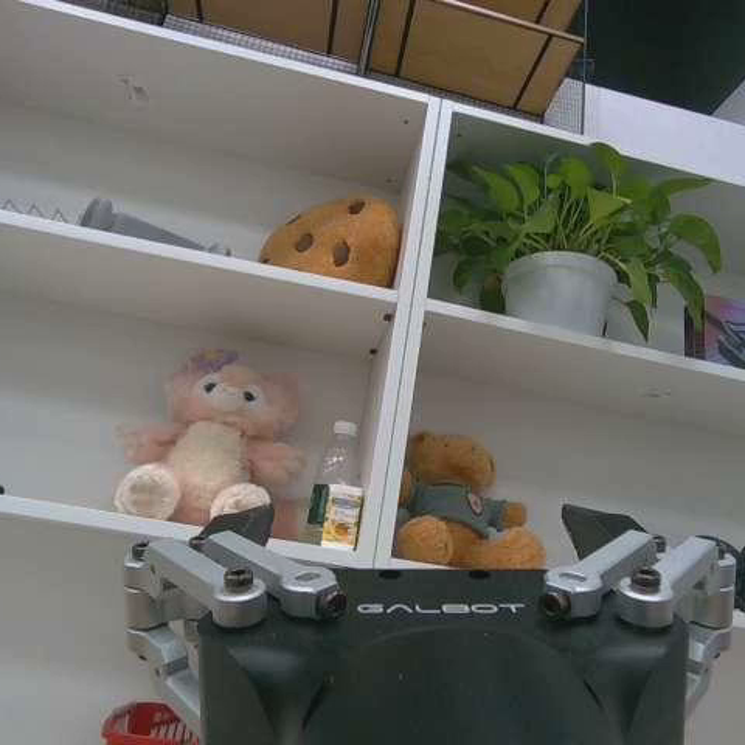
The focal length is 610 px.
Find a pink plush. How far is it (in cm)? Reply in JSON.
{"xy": [208, 466], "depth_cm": 79.6}
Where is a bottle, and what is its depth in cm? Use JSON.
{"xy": [340, 466], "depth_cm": 83.1}
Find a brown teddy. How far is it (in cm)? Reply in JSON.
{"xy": [436, 505], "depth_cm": 85.9}
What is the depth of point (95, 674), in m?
0.829
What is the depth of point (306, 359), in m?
1.013
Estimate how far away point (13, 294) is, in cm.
95.2
